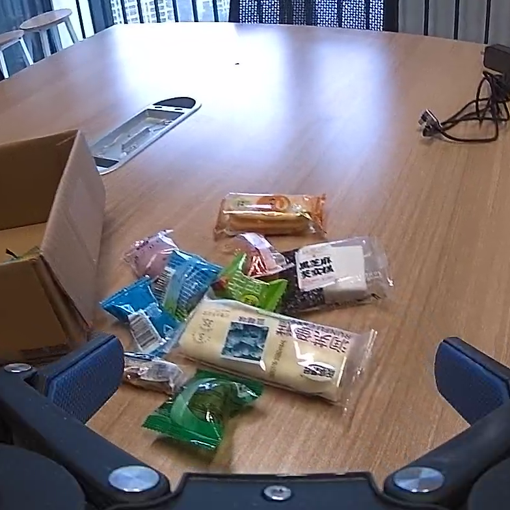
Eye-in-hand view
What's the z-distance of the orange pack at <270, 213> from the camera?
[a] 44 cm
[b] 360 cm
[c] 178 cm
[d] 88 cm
a
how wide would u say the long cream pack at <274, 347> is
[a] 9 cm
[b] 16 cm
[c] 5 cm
c
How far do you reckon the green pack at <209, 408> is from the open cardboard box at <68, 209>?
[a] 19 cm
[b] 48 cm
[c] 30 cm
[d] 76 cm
a
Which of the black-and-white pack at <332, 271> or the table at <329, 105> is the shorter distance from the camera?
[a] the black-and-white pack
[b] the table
a
